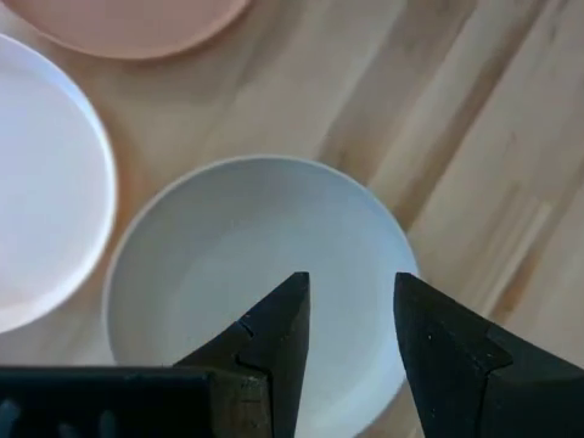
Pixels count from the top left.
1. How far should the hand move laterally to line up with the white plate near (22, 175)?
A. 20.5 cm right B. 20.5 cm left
B
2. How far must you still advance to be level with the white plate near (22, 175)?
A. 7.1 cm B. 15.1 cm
B
